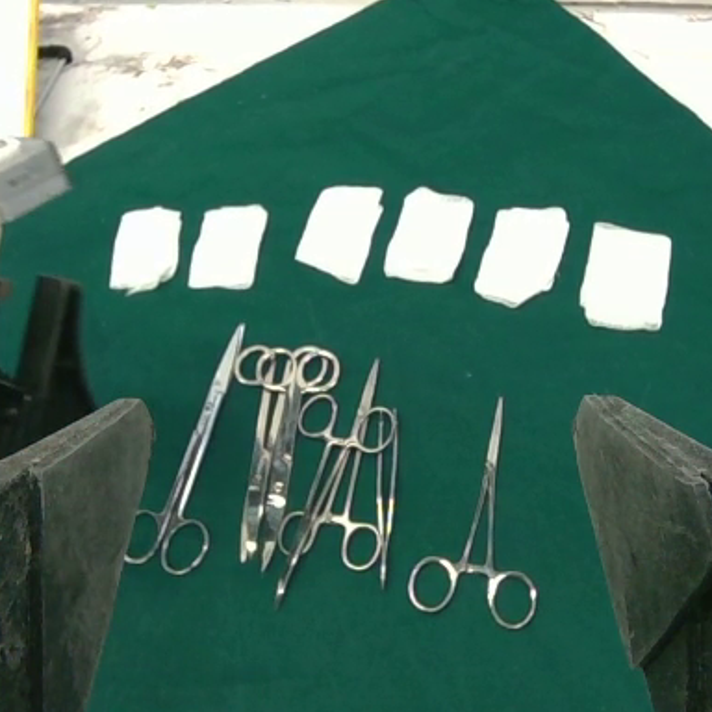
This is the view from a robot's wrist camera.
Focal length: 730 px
[request] Relative to where the hand is now, is the scissors @ x=462, y=568 left or right?
[reply] Going by the photo, right.
[request] Relative to where the hand is now, is the scissors-like instrument @ x=282, y=373 left or right?
[reply] Going by the photo, left.
[request] How far ahead, along the approach direction, is the scissors @ x=462, y=568 from the gripper fingers?
[reply] About 6.4 centimetres along the axis.
[request] How far is the scissors-like instrument @ x=282, y=373 beyond where the jaws currently end, along the gripper axis?
[reply] Something like 19.0 centimetres.
